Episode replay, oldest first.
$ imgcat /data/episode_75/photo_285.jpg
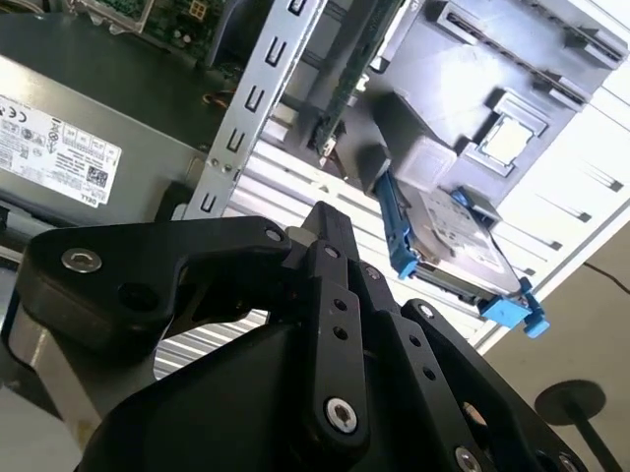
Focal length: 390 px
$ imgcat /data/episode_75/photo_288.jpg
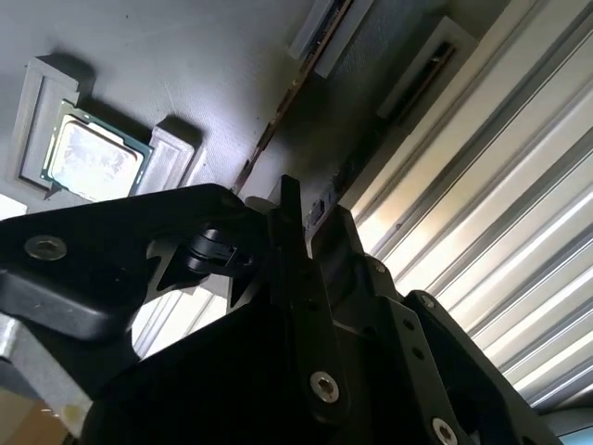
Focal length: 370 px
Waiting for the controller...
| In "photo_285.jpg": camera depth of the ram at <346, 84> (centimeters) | 27.5 |
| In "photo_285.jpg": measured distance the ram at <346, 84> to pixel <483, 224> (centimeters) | 18.1 |
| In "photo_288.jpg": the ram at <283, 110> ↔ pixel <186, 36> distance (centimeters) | 4.4 |
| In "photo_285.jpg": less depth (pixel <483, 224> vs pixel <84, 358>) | pixel <84, 358> |
